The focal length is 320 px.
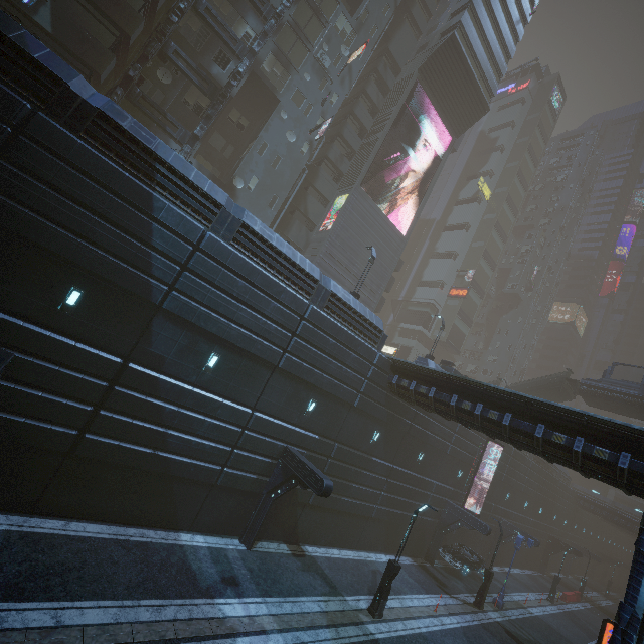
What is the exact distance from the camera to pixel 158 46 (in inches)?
797

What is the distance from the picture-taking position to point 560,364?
79.9m

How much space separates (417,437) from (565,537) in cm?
4544

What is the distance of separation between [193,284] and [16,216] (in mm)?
5520

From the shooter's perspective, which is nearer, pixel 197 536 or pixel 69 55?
pixel 197 536

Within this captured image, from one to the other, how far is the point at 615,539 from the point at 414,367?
299 feet

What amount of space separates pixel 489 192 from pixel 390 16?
36980mm

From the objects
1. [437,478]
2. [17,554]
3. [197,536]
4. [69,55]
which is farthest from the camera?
[437,478]

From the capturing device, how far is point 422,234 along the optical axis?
211 ft

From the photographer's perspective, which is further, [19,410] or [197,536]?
[197,536]

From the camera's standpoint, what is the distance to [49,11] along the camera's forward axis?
54.2ft

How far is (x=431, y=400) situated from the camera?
17.9m

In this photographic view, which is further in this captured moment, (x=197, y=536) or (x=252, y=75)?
(x=252, y=75)

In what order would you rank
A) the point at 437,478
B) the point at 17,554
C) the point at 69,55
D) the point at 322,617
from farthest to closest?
the point at 437,478, the point at 69,55, the point at 322,617, the point at 17,554

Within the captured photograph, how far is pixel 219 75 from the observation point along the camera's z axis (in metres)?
24.3

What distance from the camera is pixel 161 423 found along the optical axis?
13.1 m

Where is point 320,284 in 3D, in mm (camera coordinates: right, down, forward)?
(-81, -2021, 17250)

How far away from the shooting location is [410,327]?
181 feet

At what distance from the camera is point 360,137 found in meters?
35.1

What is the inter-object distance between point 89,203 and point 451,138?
41629 millimetres

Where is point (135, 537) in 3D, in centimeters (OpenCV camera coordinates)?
(-728, 842, 1256)

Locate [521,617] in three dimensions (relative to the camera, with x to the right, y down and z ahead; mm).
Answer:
(15091, 22313, 24328)

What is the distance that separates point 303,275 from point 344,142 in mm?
24112
